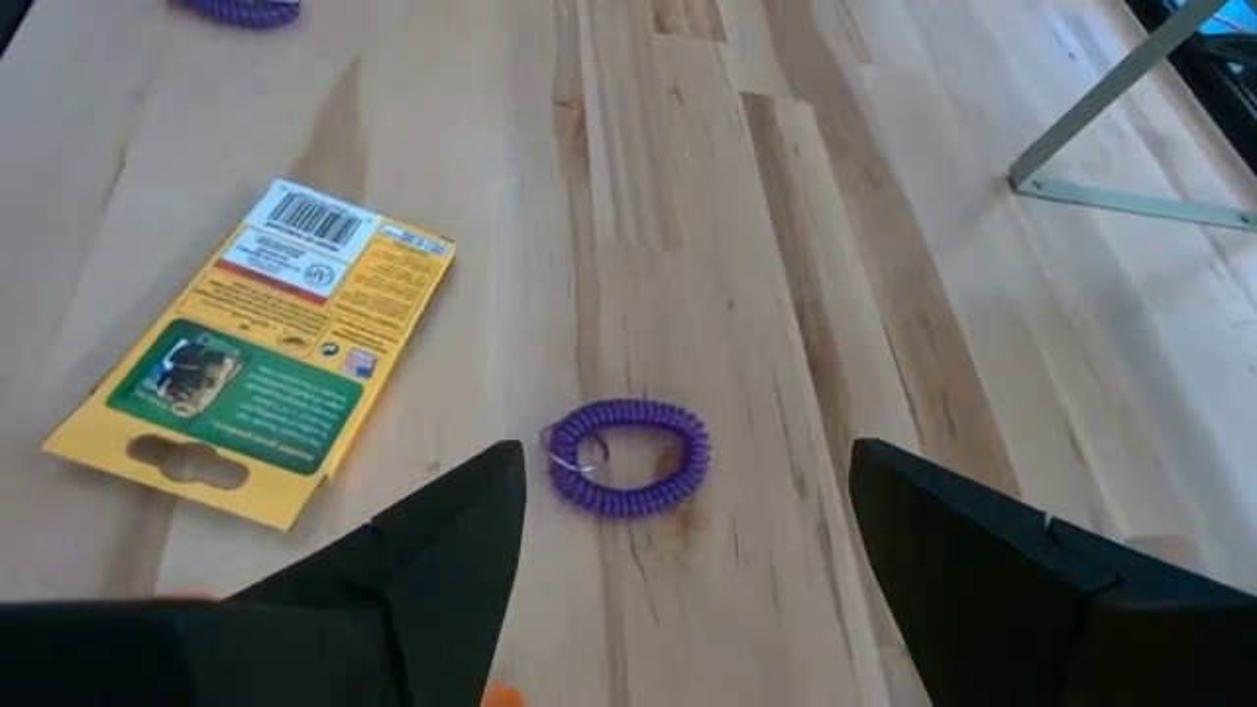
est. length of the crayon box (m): 0.114
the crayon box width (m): 0.072
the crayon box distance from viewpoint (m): 0.200
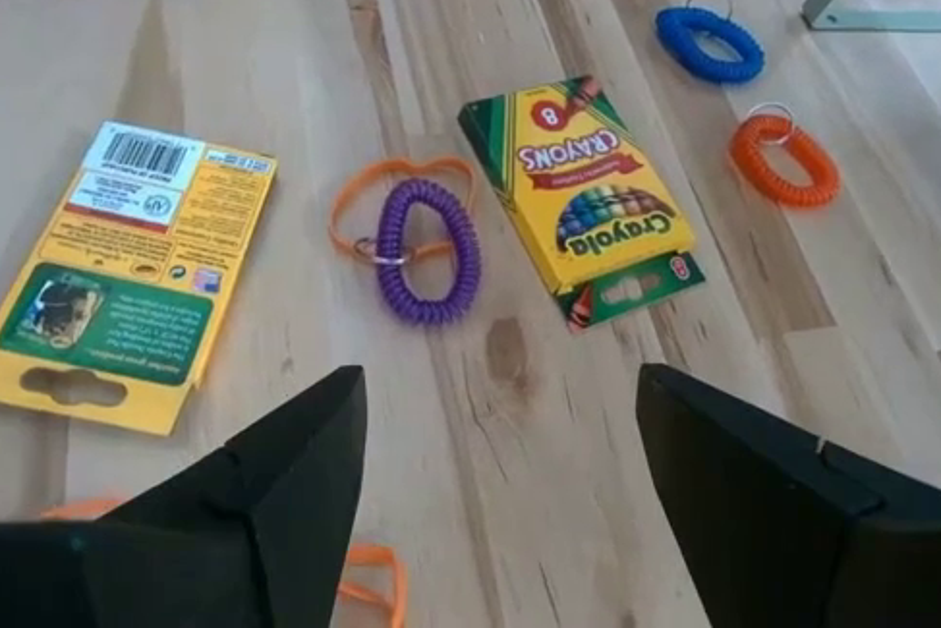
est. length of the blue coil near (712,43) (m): 0.062
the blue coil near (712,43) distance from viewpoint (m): 0.345
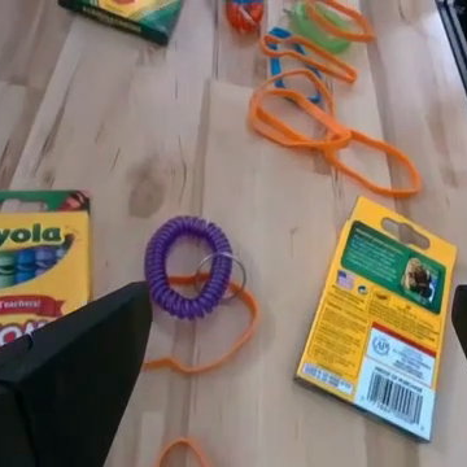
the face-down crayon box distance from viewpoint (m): 0.227
